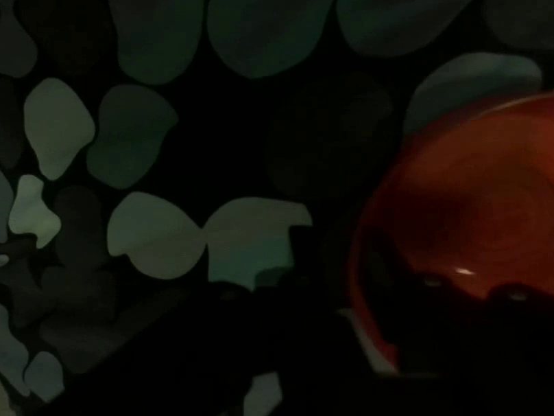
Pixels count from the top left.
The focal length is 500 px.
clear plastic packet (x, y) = not in this picture
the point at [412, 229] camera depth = 200 mm
